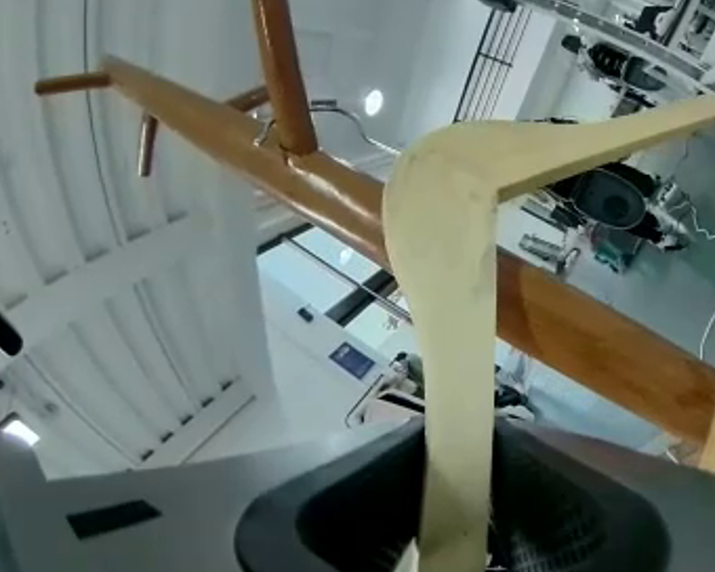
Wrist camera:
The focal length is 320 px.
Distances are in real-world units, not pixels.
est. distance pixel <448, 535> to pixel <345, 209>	12 cm
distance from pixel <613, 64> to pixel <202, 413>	505 cm
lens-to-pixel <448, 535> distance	8 cm
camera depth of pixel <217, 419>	278 cm
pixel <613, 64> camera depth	197 cm
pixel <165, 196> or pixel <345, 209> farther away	pixel <165, 196>
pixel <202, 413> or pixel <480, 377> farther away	pixel <202, 413>
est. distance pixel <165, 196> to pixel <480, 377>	196 cm
